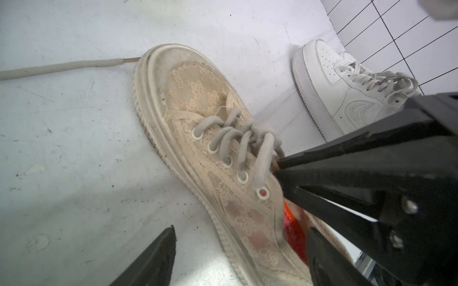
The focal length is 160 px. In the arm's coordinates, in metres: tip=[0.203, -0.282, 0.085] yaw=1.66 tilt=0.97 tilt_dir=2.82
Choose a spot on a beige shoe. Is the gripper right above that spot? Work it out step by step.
Beige shoe: pixel (182, 89)
Spot straight below the gripper: (198, 226)
Gap right in the image ~ -0.037 m
Gap up in the image ~ 0.103 m
Image right, in the arm's axes = (cos(yaw), sin(yaw)) = (cos(1.66), sin(1.66)) = (-0.089, 0.996)
Image up, in the arm's axes = (-sin(yaw), cos(yaw)) = (-0.996, -0.089)
Move = gap right * image right + gap up * image up = -0.037 * (-0.089, 0.996) + 0.103 * (-0.996, -0.089) = (-0.099, -0.046) m
Goal = tip + move = (0.203, -0.282) + (-0.099, -0.046) = (0.104, -0.328) m
Length of the move = sqrt((-0.099)**2 + (-0.046)**2) = 0.109 m
Lined up (within 0.02 m)? 0.109 >= 0.02, so no
